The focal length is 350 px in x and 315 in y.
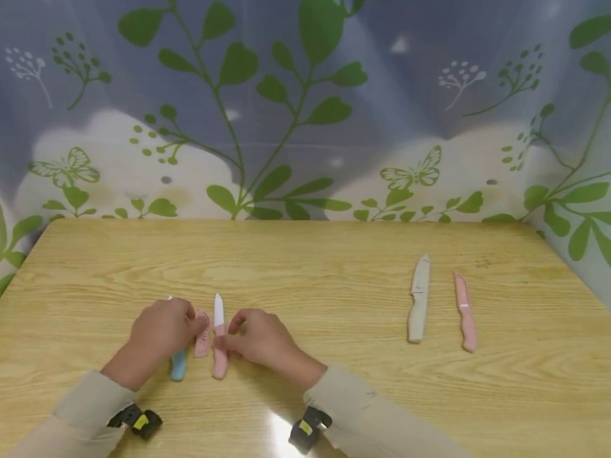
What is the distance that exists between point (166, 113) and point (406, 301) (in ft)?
1.632

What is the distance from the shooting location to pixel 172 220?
2.255 ft

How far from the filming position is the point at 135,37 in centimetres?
41.8

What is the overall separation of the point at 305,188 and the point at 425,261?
0.265 meters

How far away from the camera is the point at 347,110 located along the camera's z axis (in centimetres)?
52.9

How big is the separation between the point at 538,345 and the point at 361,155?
42.3cm

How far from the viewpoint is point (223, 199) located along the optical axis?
66.0 centimetres

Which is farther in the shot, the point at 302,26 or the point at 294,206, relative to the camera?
the point at 294,206

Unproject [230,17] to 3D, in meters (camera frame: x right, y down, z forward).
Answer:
(-0.090, -0.279, 0.416)

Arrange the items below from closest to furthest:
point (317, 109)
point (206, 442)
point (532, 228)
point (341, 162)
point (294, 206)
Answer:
point (206, 442), point (317, 109), point (341, 162), point (294, 206), point (532, 228)

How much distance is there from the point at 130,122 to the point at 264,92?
0.210 meters

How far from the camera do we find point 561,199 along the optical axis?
0.706 metres

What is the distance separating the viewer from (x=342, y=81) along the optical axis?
1.612ft

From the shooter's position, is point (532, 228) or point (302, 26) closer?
point (302, 26)

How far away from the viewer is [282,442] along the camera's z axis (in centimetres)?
41.4

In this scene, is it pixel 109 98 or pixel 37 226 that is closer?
pixel 109 98

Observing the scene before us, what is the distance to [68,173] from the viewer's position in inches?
23.45

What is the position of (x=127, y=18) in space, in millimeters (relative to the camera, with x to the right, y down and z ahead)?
(-212, -278, 404)

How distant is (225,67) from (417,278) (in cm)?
48.2

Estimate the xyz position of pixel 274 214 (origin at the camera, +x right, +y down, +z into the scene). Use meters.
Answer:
(-0.064, -0.033, 0.719)

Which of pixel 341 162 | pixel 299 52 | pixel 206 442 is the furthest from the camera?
pixel 341 162

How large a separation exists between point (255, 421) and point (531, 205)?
2.200 feet

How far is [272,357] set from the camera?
0.407 m
